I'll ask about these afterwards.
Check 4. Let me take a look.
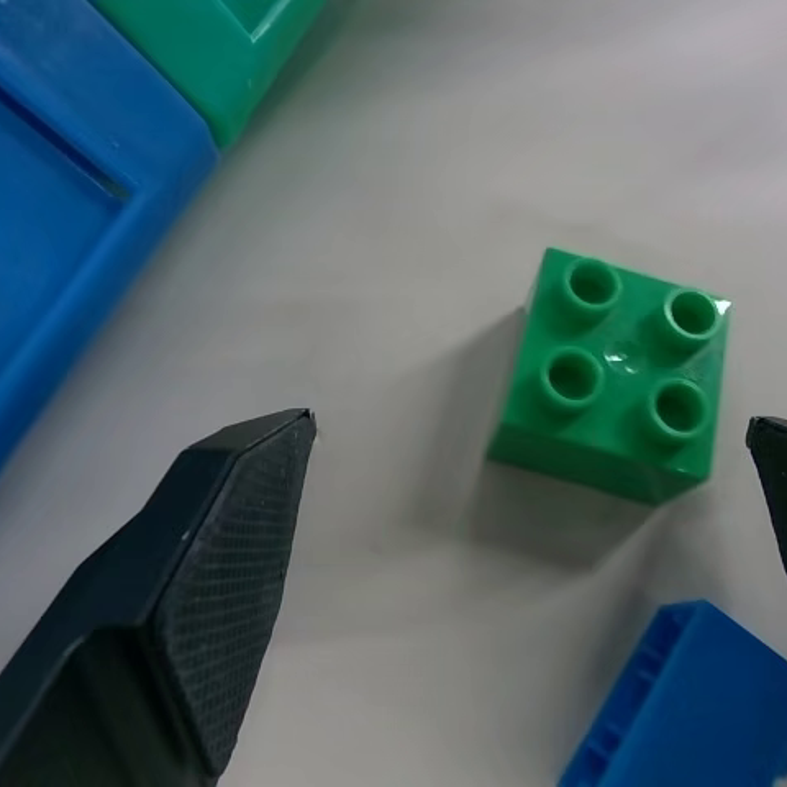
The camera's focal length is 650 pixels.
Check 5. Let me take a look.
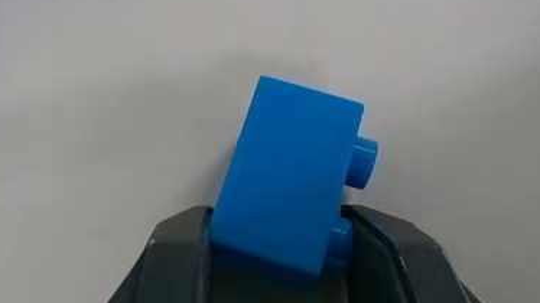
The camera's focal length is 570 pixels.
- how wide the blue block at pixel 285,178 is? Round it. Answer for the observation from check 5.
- 2 centimetres
